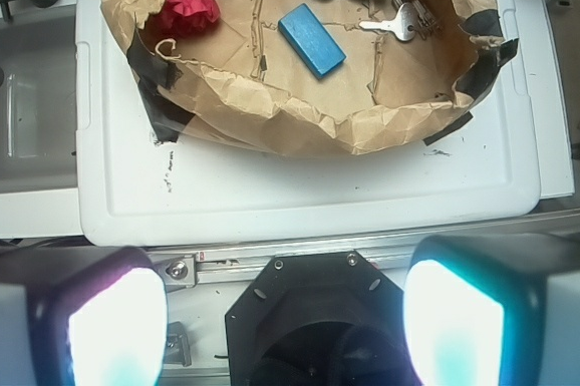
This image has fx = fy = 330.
1. Tell me how wide the blue block is. No need to be exact.
roughly 3 centimetres
2. How much does the blue block measure along its longest side? No need to be exact.
I'd guess 6 centimetres.
3. What distance separates the blue block from the camera? No need to be exact.
Roughly 29 centimetres from the viewpoint.
